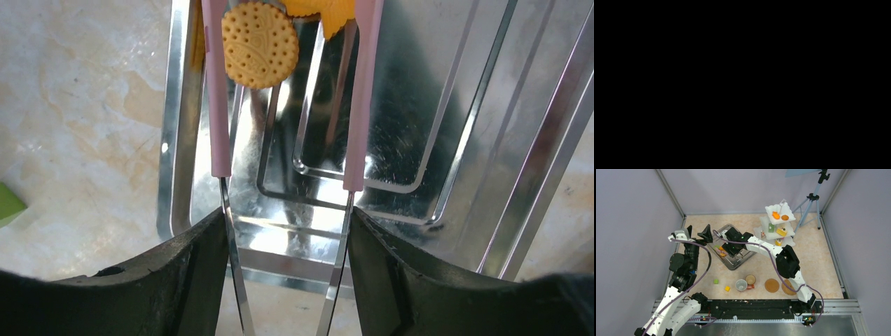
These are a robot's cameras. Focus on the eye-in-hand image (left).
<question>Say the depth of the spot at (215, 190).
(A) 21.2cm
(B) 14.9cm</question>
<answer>A</answer>
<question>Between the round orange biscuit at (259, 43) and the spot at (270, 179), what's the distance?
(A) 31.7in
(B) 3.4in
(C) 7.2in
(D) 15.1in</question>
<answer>B</answer>
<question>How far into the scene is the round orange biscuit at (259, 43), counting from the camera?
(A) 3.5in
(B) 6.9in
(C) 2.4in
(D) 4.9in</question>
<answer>B</answer>
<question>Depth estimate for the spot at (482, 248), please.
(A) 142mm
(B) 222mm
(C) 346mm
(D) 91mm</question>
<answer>B</answer>
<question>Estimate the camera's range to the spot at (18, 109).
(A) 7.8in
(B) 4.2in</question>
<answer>A</answer>
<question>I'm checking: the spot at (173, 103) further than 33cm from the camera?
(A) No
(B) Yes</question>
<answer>A</answer>
